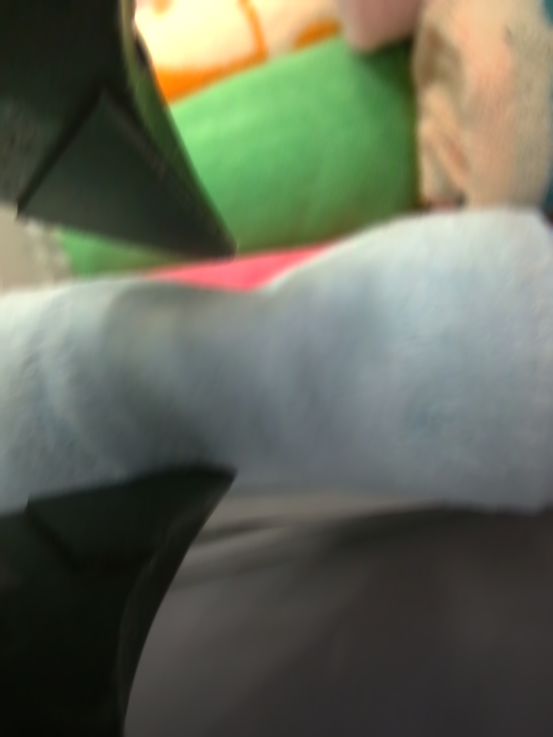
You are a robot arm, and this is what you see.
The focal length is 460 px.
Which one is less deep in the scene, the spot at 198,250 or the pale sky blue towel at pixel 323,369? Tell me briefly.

The pale sky blue towel at pixel 323,369, I think.

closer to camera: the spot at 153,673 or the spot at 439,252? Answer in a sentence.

The spot at 439,252 sits closer.

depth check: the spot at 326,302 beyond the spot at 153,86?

yes

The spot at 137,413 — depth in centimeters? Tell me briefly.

12.8 cm.

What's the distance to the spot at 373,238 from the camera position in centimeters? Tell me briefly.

Depth: 12.0 cm.

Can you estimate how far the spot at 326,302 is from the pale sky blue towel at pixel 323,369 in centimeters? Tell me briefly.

About 1.7 cm.

